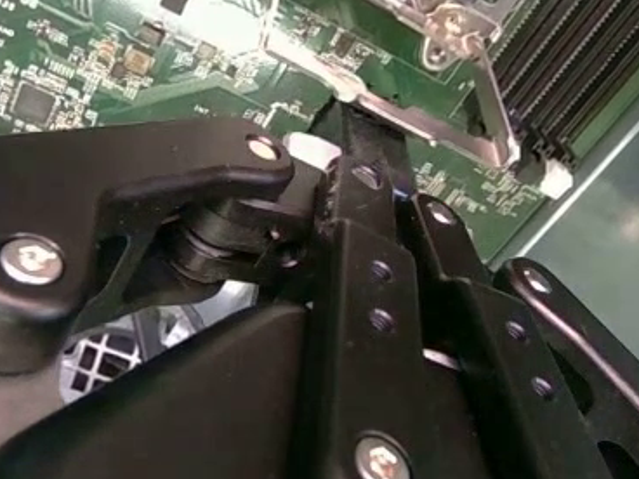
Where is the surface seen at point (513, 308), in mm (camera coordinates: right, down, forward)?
(28, 10, 102)

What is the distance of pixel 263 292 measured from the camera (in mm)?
114

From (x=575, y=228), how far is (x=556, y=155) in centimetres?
2.6

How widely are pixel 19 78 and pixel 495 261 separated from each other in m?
0.169

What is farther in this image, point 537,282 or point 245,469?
point 537,282

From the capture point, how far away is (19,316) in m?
0.065

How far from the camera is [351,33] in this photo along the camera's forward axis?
0.642ft

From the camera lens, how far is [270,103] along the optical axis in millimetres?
210

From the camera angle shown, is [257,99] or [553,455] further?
[257,99]

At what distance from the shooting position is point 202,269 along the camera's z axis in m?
0.109

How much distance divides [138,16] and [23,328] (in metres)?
0.147

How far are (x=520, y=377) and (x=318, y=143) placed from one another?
0.217 ft

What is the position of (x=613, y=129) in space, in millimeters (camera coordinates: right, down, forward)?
(92, -35, 214)

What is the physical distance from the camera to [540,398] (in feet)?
0.280

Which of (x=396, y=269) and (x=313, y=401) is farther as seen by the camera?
(x=396, y=269)

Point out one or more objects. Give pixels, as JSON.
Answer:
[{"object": "locking lever", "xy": [445, 125]}]

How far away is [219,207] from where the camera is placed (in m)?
0.109

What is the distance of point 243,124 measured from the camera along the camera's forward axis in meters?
0.120
